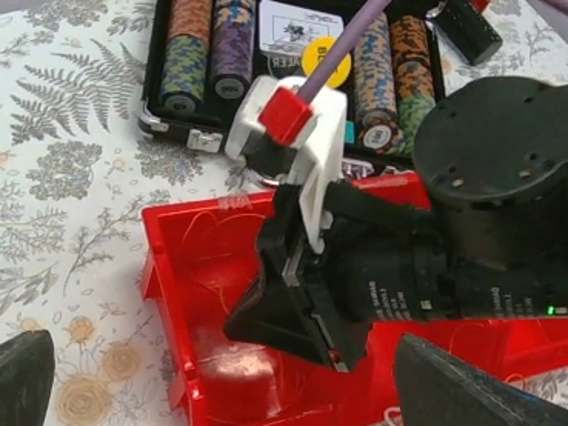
**Tell me the distance from the camera to the spot at (510,188).
a: 14.2 centimetres b: 9.5 centimetres c: 21.5 centimetres**
c: 21.5 centimetres

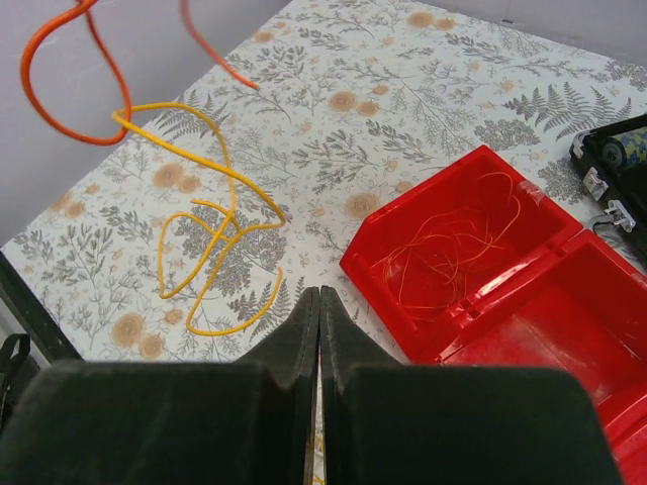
**Tell me the distance from the camera to the spot at (5,377).
a: 27.9 centimetres b: 39.6 centimetres**
b: 39.6 centimetres

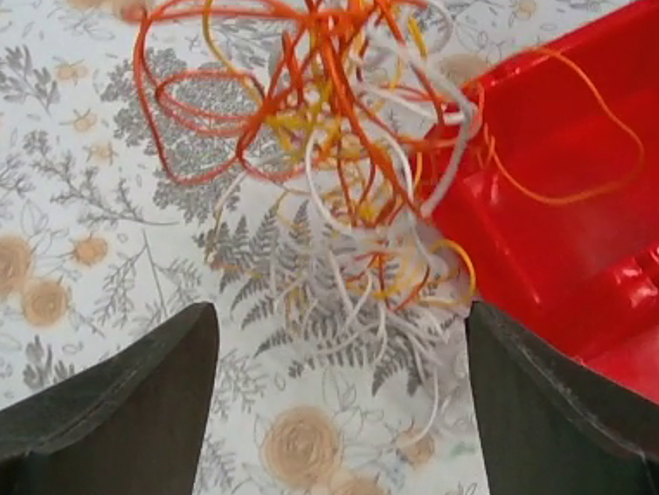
**Tell me the distance from the camera to the spot at (523,122).
a: 36.2 centimetres b: 20.7 centimetres c: 63.3 centimetres**
a: 36.2 centimetres

